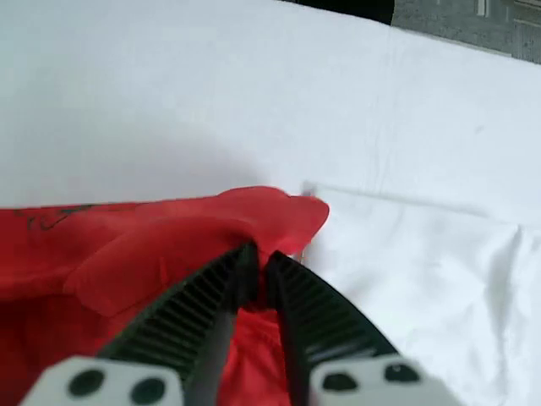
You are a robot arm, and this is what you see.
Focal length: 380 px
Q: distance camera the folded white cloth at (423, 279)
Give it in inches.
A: 11.3
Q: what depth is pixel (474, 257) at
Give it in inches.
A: 11.7
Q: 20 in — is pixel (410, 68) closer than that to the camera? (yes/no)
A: yes
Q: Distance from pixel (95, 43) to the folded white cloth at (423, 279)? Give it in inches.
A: 12.5
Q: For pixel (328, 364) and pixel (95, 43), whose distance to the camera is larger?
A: pixel (95, 43)
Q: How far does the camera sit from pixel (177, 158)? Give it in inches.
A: 11.8
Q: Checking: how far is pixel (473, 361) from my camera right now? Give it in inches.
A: 10.7
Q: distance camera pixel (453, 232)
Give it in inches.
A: 11.9
